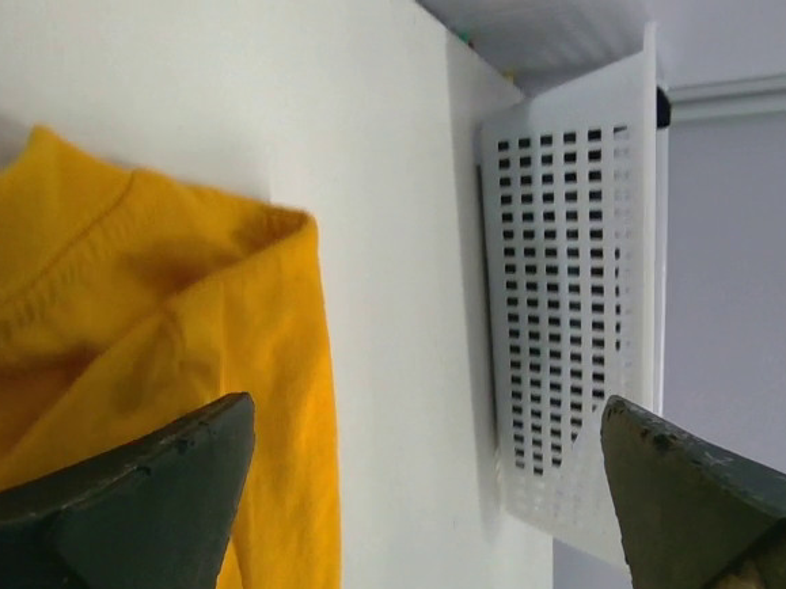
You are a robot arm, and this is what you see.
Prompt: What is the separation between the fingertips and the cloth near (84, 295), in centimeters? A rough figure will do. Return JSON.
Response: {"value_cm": 8}

